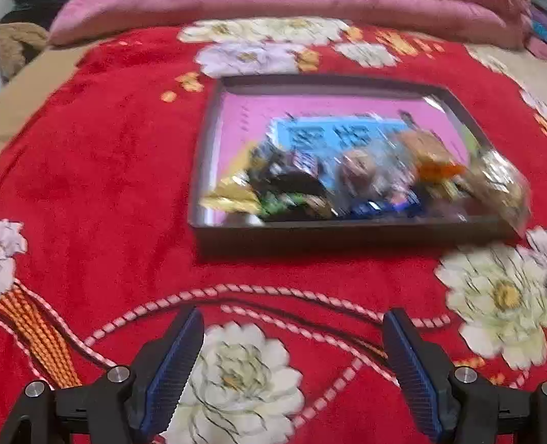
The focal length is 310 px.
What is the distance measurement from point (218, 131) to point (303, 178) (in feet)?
0.457

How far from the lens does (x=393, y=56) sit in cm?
43.5

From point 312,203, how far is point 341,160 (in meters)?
0.039

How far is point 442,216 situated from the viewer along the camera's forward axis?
0.787ft

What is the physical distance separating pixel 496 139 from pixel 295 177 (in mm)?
306

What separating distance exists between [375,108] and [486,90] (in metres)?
0.241

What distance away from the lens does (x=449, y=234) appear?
0.754 feet

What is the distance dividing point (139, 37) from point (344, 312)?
0.594 metres

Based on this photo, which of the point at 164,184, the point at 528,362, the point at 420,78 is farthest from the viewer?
the point at 420,78

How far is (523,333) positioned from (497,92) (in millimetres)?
426

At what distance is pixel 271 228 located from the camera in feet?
0.697

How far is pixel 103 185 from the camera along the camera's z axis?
274mm

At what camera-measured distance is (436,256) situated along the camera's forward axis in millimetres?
235

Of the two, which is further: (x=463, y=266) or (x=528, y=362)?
(x=463, y=266)

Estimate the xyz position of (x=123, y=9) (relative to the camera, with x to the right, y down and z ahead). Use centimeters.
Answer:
(-34.4, -47.2, 52.4)

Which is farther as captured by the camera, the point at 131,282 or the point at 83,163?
the point at 83,163

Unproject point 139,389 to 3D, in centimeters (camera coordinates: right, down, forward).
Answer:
(-3.7, 4.4, 7.0)

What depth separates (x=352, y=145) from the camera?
0.310 m

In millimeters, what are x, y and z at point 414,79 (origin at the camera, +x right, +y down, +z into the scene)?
(202, -212, 394)

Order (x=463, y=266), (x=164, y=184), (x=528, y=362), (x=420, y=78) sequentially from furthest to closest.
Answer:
(x=420, y=78) → (x=164, y=184) → (x=463, y=266) → (x=528, y=362)

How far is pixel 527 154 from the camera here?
316mm

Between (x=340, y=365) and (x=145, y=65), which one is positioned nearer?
(x=340, y=365)

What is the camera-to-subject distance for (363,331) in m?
0.195
